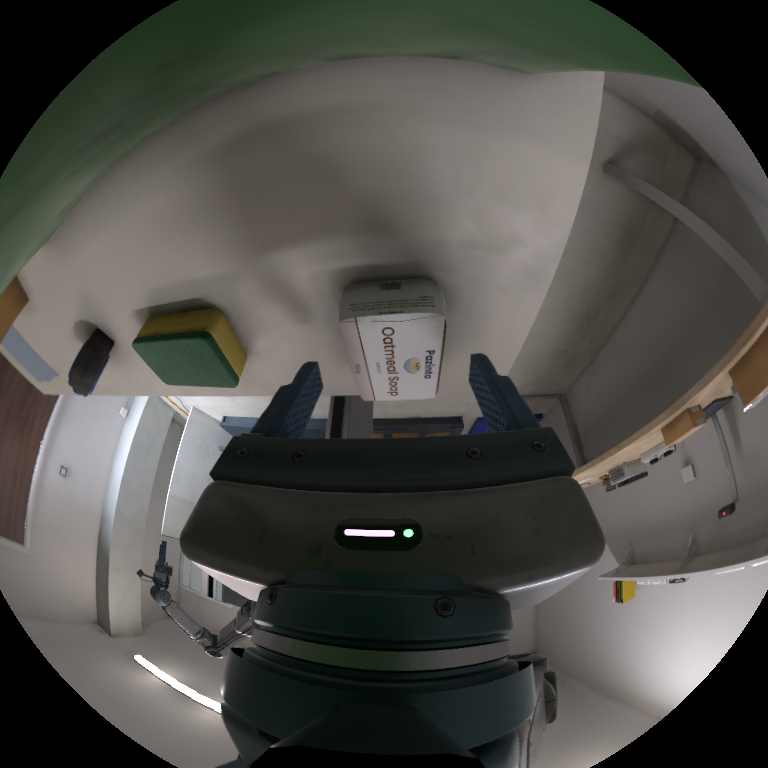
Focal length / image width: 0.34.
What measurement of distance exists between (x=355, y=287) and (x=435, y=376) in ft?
0.265

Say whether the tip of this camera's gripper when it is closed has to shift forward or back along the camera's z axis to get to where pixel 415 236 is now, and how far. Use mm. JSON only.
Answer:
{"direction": "back", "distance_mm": 36}

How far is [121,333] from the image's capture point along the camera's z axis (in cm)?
17.4

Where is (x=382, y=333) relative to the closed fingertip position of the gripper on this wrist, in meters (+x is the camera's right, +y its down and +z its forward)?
(-0.007, -0.020, -0.018)

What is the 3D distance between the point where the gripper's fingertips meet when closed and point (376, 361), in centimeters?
1.3

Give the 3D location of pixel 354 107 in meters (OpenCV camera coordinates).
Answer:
(-0.013, -0.120, 0.068)

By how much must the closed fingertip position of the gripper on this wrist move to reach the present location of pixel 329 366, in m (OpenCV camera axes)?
(-0.054, -0.007, 0.064)

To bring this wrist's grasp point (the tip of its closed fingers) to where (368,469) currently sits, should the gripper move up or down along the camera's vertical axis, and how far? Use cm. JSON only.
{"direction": "down", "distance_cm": 3.1}

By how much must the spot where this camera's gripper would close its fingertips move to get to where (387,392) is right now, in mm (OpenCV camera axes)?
(-4, 15, 35)

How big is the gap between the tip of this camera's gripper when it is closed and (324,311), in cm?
6.5

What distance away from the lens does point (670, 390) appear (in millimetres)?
821

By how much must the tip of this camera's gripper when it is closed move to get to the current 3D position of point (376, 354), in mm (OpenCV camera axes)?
(-11, -10, -2)

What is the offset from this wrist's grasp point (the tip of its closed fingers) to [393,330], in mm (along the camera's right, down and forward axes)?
(-1, -21, -20)

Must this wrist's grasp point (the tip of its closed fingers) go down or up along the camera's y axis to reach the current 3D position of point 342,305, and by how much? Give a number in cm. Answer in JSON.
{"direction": "up", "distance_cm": 3.6}

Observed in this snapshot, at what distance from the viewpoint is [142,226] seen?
0.097 meters

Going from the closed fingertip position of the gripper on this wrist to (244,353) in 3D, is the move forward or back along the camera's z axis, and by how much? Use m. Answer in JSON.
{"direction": "forward", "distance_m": 0.042}

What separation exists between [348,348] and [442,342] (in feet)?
0.185

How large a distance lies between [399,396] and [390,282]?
0.089m

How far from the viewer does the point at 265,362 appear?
0.222m

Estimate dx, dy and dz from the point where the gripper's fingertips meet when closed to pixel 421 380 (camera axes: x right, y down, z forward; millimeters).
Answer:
(20, 6, 21)
